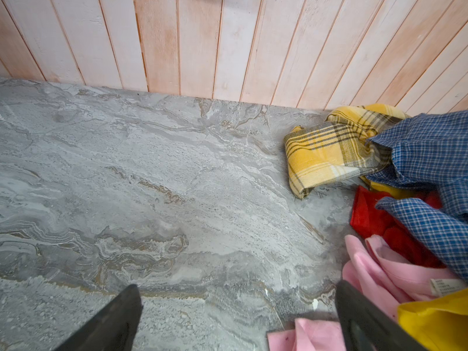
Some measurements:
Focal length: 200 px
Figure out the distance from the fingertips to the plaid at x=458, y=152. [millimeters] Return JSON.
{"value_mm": 290}
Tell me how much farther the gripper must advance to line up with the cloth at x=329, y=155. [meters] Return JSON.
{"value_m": 0.228}
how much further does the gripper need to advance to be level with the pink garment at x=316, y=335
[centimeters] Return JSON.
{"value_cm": 5.1}
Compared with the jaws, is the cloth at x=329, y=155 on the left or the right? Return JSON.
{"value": "right"}
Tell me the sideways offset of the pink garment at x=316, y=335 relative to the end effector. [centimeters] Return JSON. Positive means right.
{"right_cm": 8.2}
